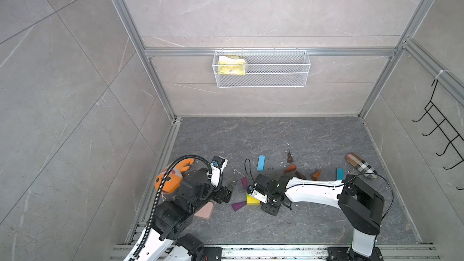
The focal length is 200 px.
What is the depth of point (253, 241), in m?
0.79
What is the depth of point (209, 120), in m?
1.22
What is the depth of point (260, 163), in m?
1.00
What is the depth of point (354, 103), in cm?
120.8
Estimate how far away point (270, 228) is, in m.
0.82
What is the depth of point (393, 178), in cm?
101.4
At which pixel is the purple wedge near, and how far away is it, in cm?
(236, 206), 85.8 cm
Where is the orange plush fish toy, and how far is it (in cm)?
(175, 176), 88.4 cm
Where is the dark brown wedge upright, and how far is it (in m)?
(290, 160), 1.004 m
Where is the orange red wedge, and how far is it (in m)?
(292, 168), 0.971 m
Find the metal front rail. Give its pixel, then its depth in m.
(397, 258), 0.762 m
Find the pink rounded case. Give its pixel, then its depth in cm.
(206, 212), 83.9 cm
